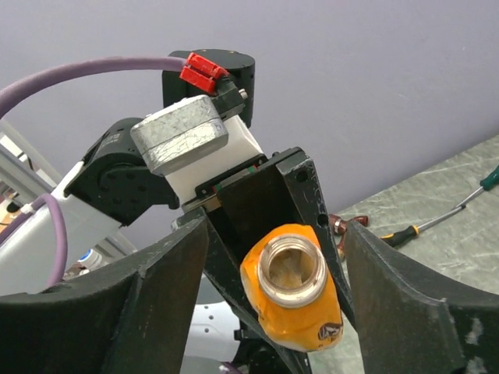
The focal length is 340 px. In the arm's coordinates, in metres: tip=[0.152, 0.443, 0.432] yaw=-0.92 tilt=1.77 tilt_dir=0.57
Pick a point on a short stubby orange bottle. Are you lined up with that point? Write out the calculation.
Short stubby orange bottle: pixel (284, 272)
Spot straight below the gripper: (288, 249)
Error right in the picture ≈ -0.006 m
Error up in the picture ≈ -0.006 m
Picture right, in the arm's axes = (cos(yaw), sin(yaw)) = (cos(-0.92), sin(-0.92)) = (0.606, -0.796)
Picture up, in the arm's axes = (-sin(yaw), cos(yaw)) = (0.796, 0.606)
Move = error right * picture right + error up * picture up = -0.006 * (0.606, -0.796) + (-0.006) * (0.796, 0.606) = (-0.008, 0.001) m
Goal = tip + move = (0.152, 0.443) + (-0.008, 0.001) = (0.144, 0.444) m
Distance to move = sqrt((-0.008)^2 + 0.001^2) = 0.008 m
Lined up (within 0.02 m)? 0.008 < 0.02, so yes
